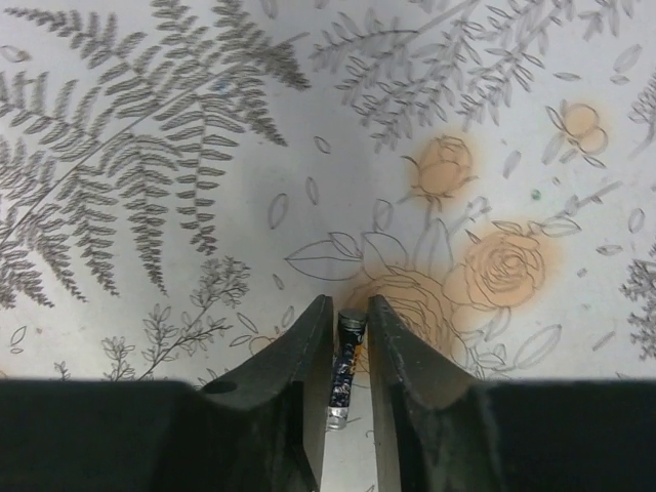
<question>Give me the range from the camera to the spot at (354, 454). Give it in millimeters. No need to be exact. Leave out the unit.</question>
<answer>164</answer>
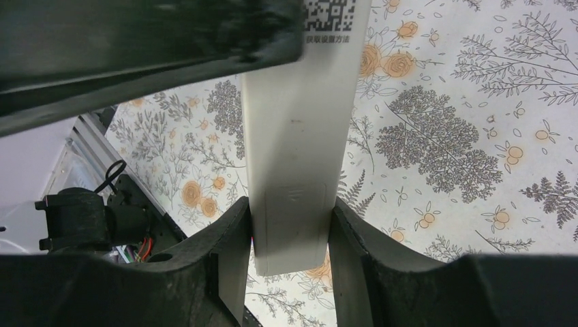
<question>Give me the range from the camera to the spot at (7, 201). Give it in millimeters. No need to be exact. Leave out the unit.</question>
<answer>606</answer>
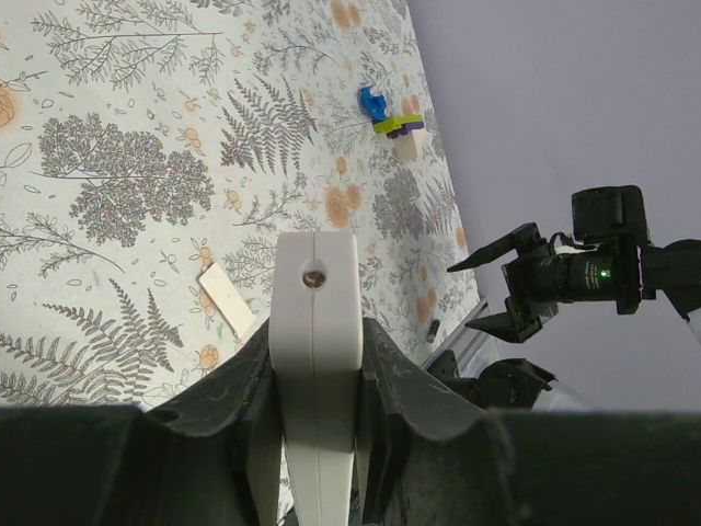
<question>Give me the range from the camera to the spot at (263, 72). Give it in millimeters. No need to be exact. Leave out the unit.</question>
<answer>458</answer>
